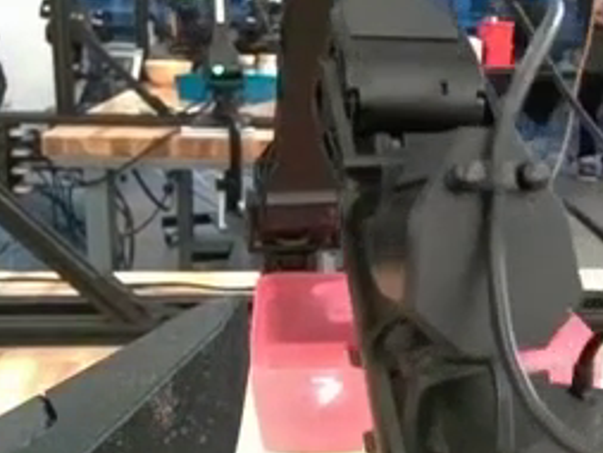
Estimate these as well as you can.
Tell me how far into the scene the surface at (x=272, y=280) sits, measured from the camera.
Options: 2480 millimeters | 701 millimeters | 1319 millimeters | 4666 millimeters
701 millimeters
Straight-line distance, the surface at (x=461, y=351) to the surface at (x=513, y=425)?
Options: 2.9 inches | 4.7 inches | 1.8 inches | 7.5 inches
1.8 inches
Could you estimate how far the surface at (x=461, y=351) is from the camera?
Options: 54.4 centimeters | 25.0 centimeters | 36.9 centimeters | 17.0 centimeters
25.0 centimeters
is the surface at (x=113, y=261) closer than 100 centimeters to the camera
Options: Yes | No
No
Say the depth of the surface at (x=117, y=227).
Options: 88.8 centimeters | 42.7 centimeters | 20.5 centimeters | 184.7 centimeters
184.7 centimeters
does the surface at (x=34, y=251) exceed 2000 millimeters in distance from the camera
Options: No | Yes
No
